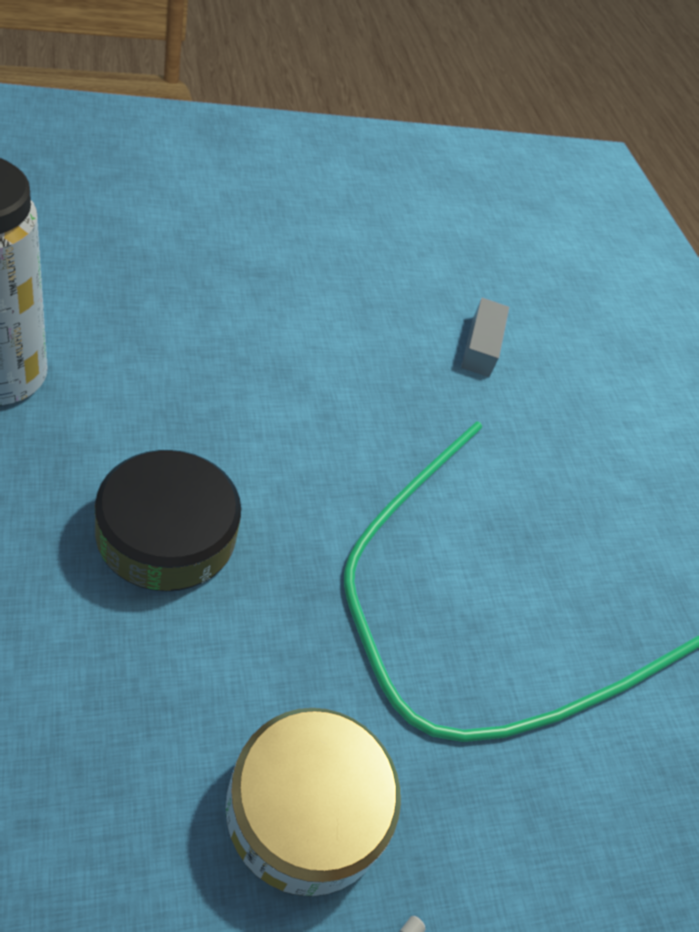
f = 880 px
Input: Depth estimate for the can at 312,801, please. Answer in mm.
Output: 429 millimetres
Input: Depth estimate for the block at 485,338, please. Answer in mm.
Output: 694 millimetres
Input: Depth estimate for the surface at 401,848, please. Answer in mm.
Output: 459 millimetres
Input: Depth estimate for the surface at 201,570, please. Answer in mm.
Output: 512 millimetres
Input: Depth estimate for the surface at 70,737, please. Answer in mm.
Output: 458 millimetres
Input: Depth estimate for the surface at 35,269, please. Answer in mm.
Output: 521 millimetres
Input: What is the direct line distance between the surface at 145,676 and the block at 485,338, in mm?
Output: 372 millimetres
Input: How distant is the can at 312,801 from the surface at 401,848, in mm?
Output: 65 millimetres
